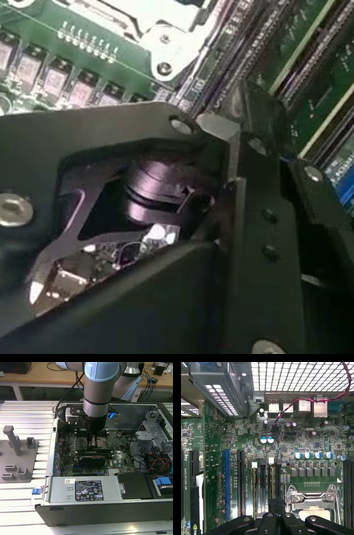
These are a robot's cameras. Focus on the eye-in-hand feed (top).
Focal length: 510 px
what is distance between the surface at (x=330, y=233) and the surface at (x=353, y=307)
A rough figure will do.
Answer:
It's about 20 millimetres.
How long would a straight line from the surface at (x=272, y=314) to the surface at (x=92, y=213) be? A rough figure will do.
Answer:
Straight line: 50 millimetres.
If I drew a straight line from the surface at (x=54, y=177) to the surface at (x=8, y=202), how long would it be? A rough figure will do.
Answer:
11 millimetres or so.
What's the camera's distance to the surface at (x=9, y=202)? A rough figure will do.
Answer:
Depth: 76 millimetres.
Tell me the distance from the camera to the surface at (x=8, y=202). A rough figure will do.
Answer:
Approximately 76 millimetres.
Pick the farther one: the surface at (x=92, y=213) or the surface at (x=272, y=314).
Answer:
The farther one is the surface at (x=92, y=213).
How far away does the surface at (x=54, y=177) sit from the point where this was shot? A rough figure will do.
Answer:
The camera is 85 millimetres from the surface at (x=54, y=177).
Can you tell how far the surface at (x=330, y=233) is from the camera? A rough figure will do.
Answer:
About 103 millimetres.
